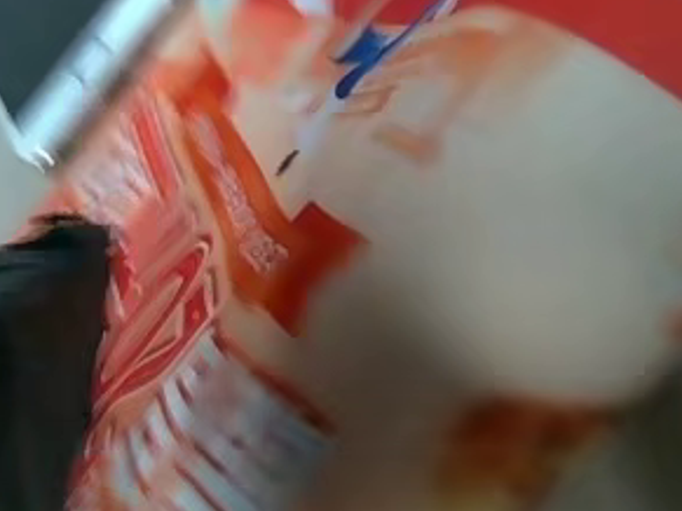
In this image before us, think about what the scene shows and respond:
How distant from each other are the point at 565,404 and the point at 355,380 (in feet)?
0.071

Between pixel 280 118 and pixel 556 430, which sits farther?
pixel 280 118

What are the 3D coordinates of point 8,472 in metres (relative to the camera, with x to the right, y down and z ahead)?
(-0.026, 0.017, 0.073)

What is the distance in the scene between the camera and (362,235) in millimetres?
99

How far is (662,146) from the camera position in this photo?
0.271 ft

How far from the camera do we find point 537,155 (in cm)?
8.7

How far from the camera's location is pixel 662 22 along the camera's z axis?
0.084 meters

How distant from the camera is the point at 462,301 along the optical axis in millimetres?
91

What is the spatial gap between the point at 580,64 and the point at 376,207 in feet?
0.085

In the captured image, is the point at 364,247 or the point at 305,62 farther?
the point at 305,62

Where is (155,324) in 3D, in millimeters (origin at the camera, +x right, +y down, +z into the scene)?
(-25, 9, 126)

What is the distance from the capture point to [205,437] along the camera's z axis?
0.108m

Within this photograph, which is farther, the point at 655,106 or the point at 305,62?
the point at 305,62

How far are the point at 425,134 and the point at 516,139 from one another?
0.011 m

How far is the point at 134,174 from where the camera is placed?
14.8cm

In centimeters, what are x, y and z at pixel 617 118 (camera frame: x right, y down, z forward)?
(2.5, -1.3, 8.4)

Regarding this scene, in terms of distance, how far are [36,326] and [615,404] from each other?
54mm

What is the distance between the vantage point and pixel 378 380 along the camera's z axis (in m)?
0.096

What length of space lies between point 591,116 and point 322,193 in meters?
0.033

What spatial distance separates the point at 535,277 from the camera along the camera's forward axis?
0.087 m

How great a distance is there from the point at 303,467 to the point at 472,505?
1.9 centimetres
